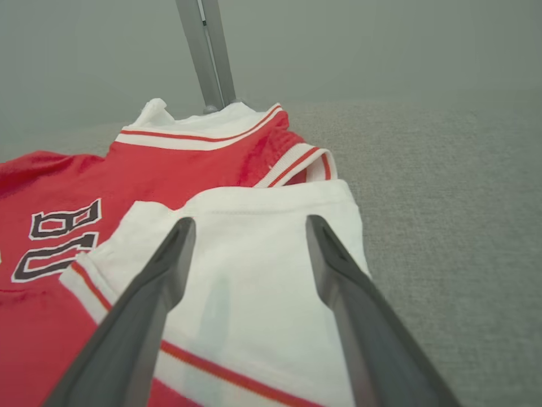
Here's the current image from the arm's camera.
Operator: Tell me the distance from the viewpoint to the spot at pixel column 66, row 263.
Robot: About 0.147 metres.
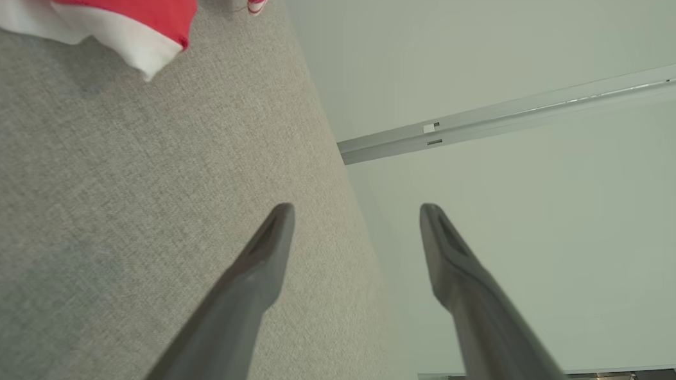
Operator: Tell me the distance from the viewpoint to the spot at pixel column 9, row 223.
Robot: About 0.103 metres.
